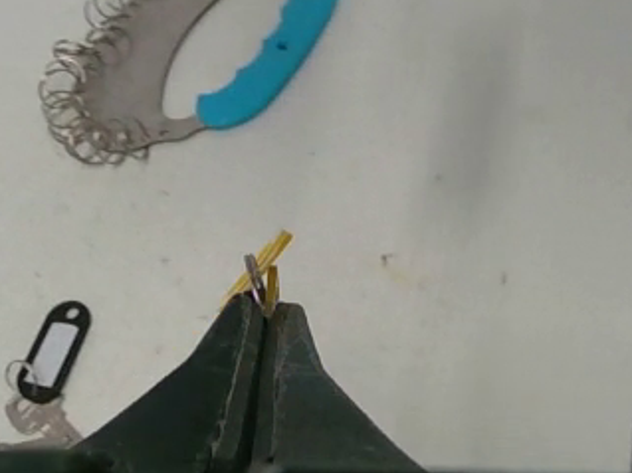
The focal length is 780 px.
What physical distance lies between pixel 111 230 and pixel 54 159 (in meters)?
0.062

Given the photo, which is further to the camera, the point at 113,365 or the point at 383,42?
the point at 383,42

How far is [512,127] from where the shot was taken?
0.361 m

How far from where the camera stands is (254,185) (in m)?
0.371

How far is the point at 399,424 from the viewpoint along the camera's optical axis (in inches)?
11.88

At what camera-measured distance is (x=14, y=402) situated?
0.334 meters

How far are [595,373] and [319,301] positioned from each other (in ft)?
0.371

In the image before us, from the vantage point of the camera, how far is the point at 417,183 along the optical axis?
355 millimetres

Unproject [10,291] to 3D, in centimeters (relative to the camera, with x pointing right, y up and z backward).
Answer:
(-14.5, -2.6, -36.6)

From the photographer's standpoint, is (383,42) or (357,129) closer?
(357,129)

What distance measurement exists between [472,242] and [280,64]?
14.2cm

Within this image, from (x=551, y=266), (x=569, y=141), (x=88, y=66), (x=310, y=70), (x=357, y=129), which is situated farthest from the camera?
(x=88, y=66)

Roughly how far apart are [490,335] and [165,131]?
7.59 inches

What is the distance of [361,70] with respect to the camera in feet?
1.295

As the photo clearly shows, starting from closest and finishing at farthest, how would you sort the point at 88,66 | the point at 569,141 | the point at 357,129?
the point at 569,141
the point at 357,129
the point at 88,66

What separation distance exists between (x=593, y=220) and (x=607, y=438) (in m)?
0.092

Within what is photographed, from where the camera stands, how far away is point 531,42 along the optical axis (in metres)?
0.384

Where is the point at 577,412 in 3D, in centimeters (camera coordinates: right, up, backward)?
(9.7, -6.6, -29.2)

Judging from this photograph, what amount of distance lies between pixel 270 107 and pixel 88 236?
0.362 feet

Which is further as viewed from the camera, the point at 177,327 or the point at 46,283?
the point at 46,283

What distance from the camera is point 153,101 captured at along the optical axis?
16.11 inches

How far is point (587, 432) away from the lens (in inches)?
11.36

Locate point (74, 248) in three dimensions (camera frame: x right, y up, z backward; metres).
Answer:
(-0.116, -0.006, -0.372)
